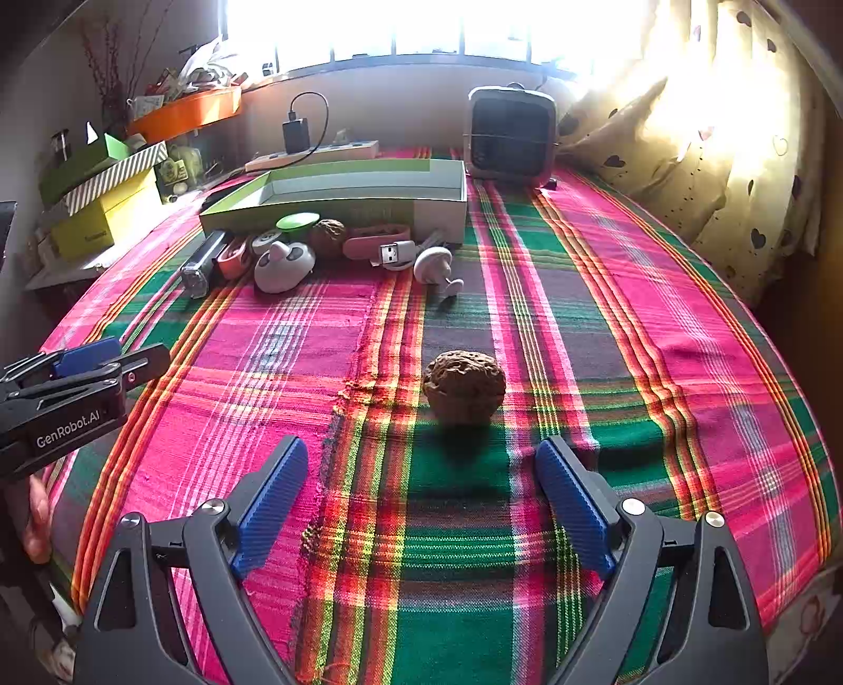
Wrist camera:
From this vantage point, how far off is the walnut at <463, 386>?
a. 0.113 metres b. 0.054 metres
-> a.
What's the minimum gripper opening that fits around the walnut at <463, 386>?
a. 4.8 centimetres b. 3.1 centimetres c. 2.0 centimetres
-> b.
